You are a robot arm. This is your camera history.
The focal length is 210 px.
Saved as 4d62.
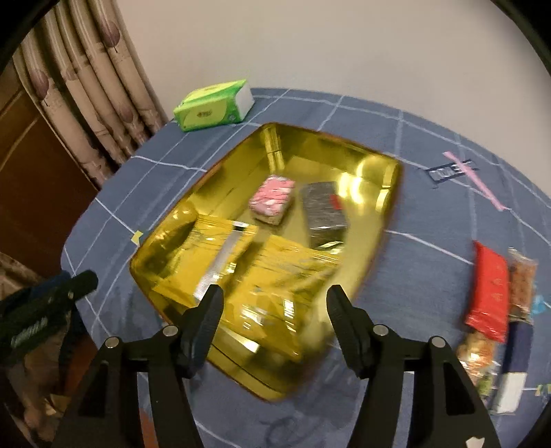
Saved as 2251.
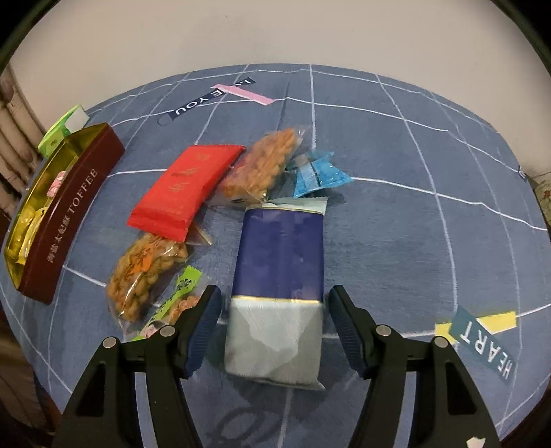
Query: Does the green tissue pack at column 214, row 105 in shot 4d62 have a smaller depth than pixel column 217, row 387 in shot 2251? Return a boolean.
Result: false
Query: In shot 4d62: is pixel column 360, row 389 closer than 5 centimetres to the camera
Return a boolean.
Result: false
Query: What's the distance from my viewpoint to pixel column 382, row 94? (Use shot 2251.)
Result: 24.5 centimetres
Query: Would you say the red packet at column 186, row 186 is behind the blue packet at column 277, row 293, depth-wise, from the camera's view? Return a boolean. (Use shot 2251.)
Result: true
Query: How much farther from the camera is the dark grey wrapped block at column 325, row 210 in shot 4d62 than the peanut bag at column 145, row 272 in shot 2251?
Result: 6.9 centimetres
